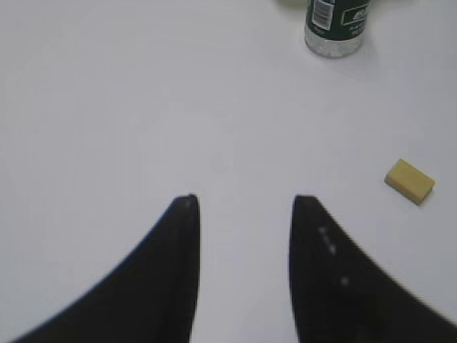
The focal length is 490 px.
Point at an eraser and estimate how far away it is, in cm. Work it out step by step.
Location: (409, 180)
Opposite edges: (401, 194), (417, 170)
Size in the image = √((417 - 401)² + (194 - 170)²) = 29 px
True size ≈ 2.3 cm
Distance from the camera = focal length × true size / size in the image = 490 × 2.3 / 29 = 38.9 cm
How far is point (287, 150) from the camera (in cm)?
42.0
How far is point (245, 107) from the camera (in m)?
0.453
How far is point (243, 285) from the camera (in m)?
0.347
